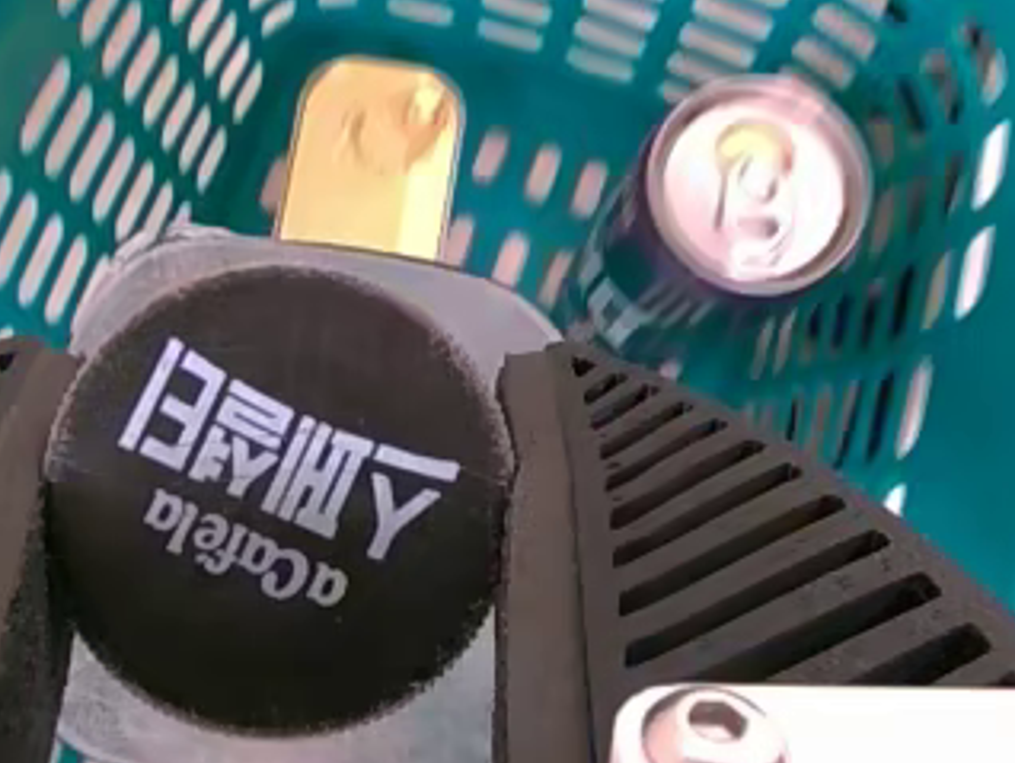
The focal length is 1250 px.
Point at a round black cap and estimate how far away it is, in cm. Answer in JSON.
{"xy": [272, 470], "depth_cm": 10.2}
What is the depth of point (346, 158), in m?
0.417
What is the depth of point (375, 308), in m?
0.106
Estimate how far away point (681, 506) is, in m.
0.097
